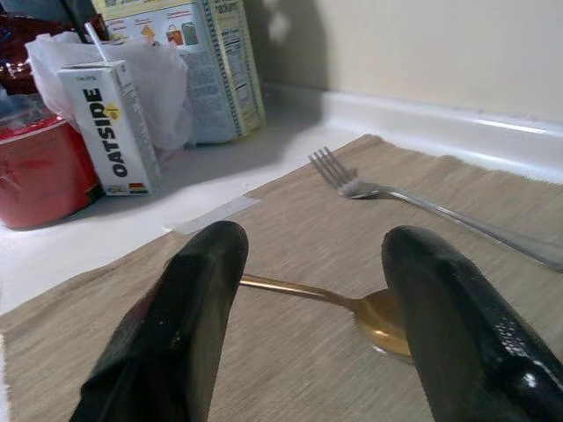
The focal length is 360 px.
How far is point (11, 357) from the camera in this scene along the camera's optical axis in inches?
7.58

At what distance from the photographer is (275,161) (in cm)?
35.8

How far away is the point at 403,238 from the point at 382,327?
8.5cm

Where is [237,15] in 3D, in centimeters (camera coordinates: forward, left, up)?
(38.3, 5.2, 21.1)

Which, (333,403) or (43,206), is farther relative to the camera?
(43,206)

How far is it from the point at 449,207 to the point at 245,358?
16.8 centimetres

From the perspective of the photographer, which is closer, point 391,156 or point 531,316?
point 531,316

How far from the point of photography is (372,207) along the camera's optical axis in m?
0.258

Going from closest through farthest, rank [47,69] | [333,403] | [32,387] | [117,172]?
[333,403], [32,387], [47,69], [117,172]

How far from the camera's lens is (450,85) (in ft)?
0.996

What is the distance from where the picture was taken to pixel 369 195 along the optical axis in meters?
0.273

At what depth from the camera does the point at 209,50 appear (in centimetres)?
35.9

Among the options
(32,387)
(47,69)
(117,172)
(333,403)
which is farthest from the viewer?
(117,172)

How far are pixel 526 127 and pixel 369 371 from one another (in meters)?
0.224

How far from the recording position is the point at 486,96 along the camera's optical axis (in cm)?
28.4

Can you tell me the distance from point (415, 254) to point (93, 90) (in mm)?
295

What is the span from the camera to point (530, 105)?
0.262 metres

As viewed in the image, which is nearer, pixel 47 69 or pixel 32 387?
pixel 32 387

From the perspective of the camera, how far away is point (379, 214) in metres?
0.250

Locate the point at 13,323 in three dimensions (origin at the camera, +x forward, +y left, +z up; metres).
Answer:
(0.215, 0.166, -0.070)

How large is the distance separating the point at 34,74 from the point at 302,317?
284 millimetres

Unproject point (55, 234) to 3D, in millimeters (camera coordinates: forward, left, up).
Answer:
(306, 200, -21)

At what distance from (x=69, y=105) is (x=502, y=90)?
34.7cm
